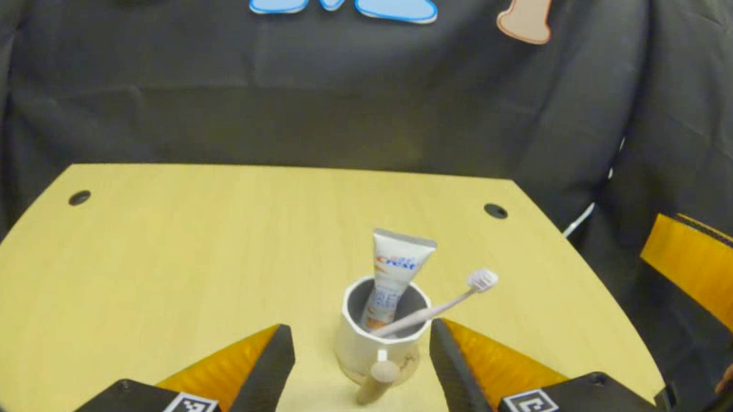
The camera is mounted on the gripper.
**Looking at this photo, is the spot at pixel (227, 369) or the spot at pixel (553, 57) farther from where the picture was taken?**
spot at pixel (553, 57)

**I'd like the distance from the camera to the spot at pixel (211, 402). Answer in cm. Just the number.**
6.5

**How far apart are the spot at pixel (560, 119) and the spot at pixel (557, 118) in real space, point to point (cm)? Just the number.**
0.8

